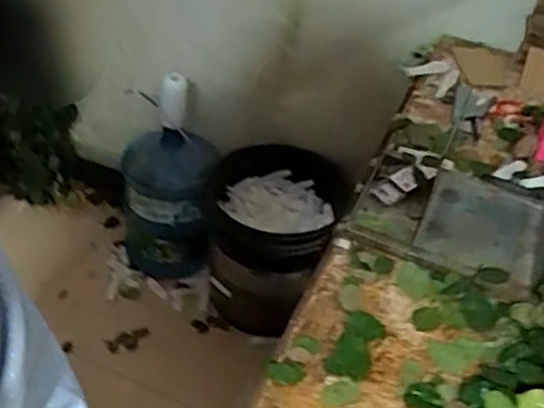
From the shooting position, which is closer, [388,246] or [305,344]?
[305,344]

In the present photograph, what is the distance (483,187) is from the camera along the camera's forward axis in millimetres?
982

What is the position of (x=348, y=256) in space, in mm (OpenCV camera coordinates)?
(100, 69, 865)

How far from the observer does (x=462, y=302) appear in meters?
0.833

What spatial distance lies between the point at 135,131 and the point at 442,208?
98.1 centimetres

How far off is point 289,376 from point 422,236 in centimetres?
27.5

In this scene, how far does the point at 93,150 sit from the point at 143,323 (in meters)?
0.505

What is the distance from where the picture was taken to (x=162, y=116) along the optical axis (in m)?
1.531

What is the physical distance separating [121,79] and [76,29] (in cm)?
24.6

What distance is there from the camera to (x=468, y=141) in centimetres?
105.8

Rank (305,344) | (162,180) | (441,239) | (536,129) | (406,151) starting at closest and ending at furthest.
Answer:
(305,344), (441,239), (406,151), (536,129), (162,180)

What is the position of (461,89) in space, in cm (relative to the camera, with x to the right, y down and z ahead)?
(34.2, -20.7, 119.1)

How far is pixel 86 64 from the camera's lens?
174.3 centimetres

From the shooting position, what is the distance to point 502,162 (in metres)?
1.069

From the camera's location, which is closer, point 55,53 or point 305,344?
point 305,344

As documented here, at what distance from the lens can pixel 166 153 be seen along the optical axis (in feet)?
5.442

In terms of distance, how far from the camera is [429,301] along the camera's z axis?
2.733ft

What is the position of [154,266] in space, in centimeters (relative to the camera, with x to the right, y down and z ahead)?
(-32.1, 17.0, 178.2)

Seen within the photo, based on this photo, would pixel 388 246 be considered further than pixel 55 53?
No

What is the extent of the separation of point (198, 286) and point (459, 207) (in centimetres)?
90.2

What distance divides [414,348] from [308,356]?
0.445 feet

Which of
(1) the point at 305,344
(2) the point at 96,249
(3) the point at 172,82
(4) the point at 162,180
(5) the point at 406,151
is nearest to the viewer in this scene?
(1) the point at 305,344

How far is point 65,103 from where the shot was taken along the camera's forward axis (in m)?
1.840
